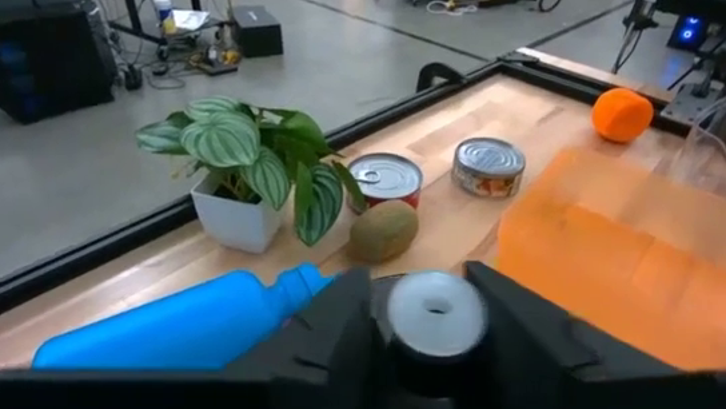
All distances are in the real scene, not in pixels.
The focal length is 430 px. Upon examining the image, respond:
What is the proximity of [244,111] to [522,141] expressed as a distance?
0.408 metres

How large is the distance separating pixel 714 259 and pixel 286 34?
338.2cm

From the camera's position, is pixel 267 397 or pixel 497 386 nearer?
pixel 267 397

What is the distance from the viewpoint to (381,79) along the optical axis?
108.99 inches

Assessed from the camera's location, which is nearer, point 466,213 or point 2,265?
point 466,213

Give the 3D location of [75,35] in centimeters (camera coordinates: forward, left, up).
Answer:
(217.3, 142.3, 83.6)

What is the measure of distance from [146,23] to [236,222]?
10.758 ft

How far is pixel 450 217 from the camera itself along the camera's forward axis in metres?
0.471

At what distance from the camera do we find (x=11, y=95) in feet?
6.888

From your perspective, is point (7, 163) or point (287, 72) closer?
point (7, 163)

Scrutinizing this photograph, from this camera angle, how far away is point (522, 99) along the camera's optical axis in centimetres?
71.1

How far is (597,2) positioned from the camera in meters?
4.457

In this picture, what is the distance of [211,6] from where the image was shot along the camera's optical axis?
3.446 m

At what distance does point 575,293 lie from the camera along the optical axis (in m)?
0.360

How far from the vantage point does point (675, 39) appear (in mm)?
3334

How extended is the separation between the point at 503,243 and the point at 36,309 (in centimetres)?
39.6

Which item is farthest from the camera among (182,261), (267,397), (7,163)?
(7,163)

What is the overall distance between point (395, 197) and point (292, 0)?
162.57 inches

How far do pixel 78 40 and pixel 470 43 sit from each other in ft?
8.495

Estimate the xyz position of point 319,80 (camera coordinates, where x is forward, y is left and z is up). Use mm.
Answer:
(2727, 271, 776)

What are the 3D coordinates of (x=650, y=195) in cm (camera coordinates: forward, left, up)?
(44.3, -30.5, 0.9)

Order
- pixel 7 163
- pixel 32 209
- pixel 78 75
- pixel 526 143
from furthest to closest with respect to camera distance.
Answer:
pixel 78 75 → pixel 7 163 → pixel 32 209 → pixel 526 143

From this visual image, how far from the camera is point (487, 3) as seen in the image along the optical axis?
4.126 metres
